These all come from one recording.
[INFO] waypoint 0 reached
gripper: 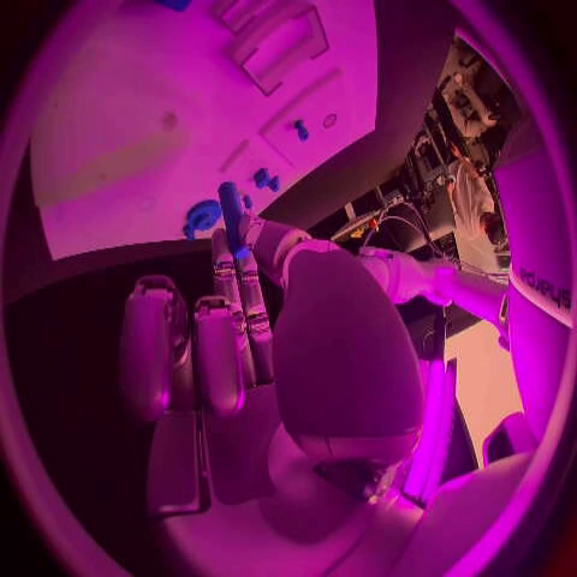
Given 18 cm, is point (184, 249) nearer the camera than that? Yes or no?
No
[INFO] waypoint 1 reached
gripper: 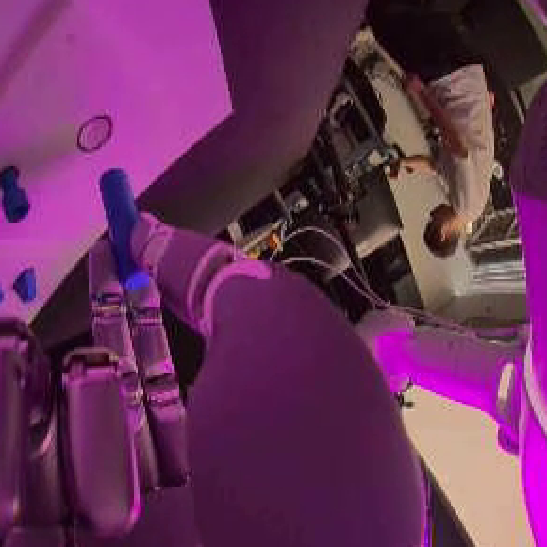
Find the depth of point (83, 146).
Approximately 11.0 cm
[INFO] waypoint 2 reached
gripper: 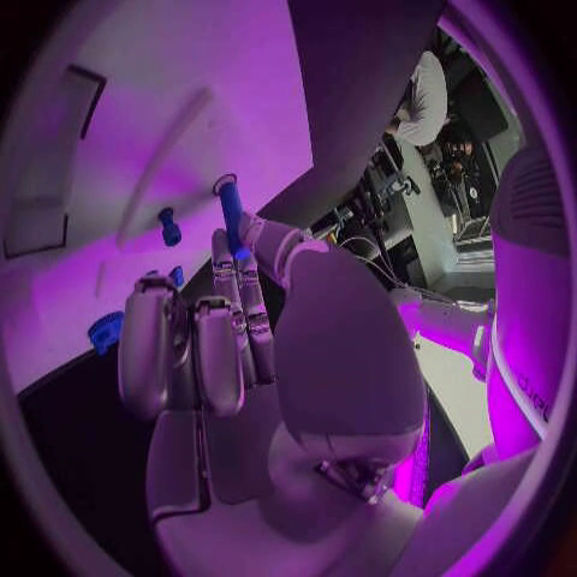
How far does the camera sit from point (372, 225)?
Approximately 49.6 cm
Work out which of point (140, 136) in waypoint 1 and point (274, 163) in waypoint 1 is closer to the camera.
Point (140, 136) in waypoint 1
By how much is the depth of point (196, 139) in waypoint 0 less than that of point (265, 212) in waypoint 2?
11.0 cm
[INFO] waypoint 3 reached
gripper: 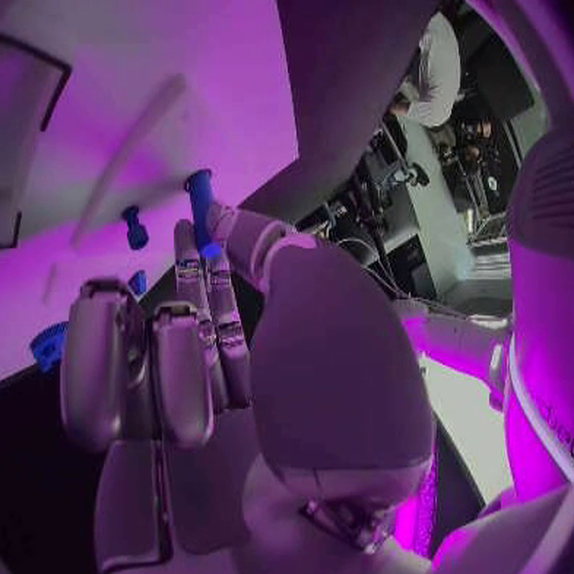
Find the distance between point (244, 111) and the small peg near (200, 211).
Approximately 5.9 cm
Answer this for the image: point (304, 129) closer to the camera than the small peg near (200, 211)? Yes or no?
No
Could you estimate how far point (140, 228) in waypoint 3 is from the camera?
Approximately 9.5 cm
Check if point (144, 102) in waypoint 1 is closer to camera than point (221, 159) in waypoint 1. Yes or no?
Yes
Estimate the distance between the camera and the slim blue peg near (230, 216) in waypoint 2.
Approximately 11.5 cm
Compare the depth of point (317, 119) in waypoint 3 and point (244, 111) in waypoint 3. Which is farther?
Point (317, 119) in waypoint 3
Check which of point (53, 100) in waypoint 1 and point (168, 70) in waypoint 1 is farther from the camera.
Point (168, 70) in waypoint 1
